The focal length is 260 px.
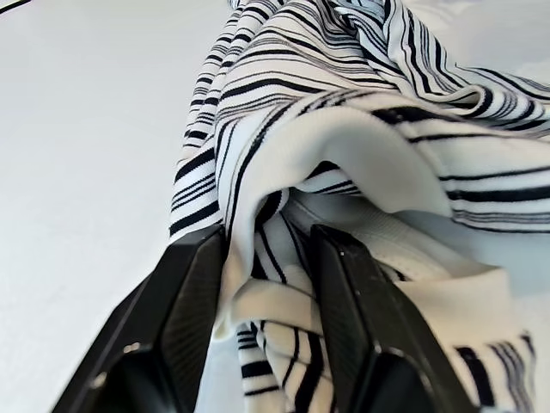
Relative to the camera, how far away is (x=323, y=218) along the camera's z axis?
9.4 cm

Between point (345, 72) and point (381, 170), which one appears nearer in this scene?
point (381, 170)

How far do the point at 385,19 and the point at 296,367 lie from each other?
19.0 centimetres

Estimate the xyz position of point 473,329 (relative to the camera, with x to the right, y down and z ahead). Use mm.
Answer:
(52, 29, 70)

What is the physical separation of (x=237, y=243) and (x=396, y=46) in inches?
5.57

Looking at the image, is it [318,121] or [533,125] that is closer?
[318,121]

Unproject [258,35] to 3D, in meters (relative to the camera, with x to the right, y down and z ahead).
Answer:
(-0.010, -0.093, 0.130)

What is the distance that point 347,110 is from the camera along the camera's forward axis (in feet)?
0.220

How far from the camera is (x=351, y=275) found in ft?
0.213

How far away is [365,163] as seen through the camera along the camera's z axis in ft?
0.241

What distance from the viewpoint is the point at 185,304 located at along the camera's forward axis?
0.199 feet

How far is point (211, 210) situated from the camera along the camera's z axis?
3.98 inches

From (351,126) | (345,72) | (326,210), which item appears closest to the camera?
(351,126)

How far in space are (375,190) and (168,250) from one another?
6.3 centimetres

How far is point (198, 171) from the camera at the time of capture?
0.110 meters

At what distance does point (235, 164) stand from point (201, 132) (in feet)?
0.164

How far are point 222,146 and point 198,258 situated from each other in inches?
1.70

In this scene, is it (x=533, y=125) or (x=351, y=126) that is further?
(x=533, y=125)

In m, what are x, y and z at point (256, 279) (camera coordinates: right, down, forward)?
(-0.007, 0.019, 0.086)

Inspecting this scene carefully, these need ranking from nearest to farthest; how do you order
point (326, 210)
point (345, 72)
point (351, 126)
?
point (351, 126) → point (326, 210) → point (345, 72)

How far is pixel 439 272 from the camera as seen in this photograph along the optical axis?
78mm

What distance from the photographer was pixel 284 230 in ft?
0.303
